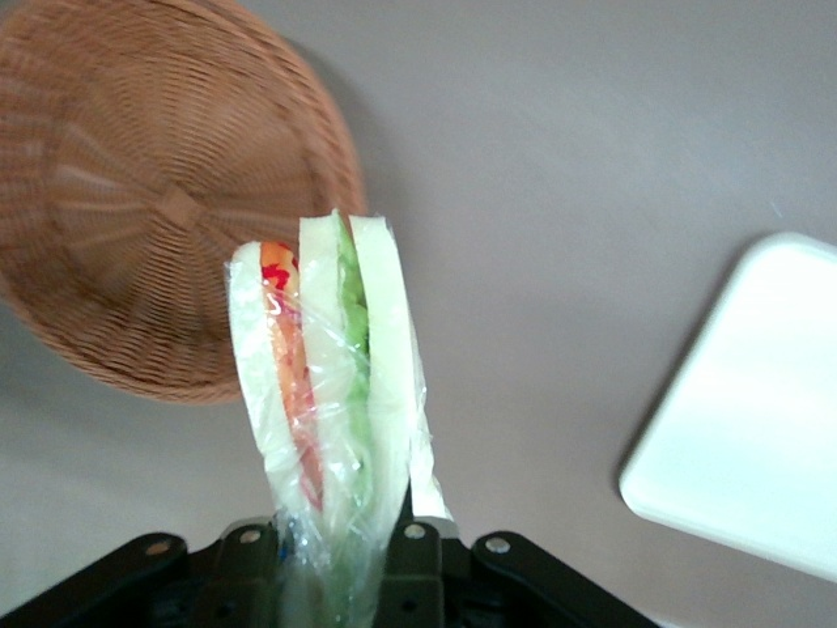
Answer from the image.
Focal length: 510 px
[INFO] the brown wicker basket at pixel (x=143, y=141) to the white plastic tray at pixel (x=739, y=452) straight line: 551 mm
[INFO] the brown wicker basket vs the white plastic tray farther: The white plastic tray
